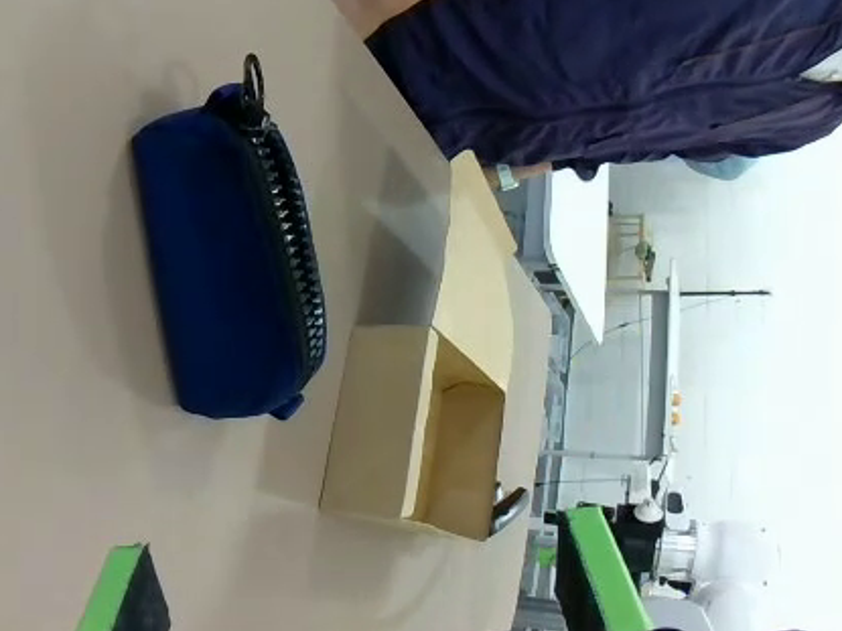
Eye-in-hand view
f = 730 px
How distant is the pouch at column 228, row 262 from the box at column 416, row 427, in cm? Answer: That's roughly 26.7 centimetres.
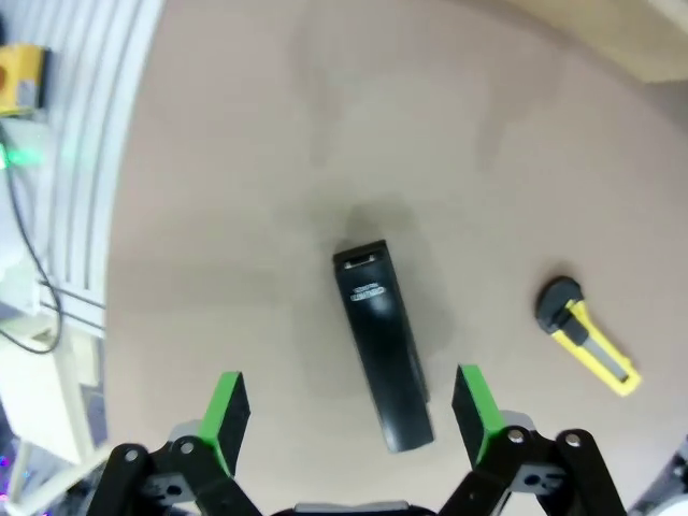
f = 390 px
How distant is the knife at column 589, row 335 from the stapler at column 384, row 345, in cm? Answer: That's roughly 15.9 centimetres.
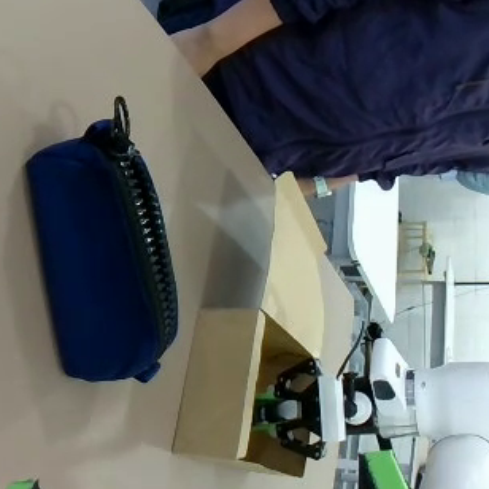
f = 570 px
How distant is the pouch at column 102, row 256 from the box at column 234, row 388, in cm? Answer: That's roughly 26.6 centimetres.
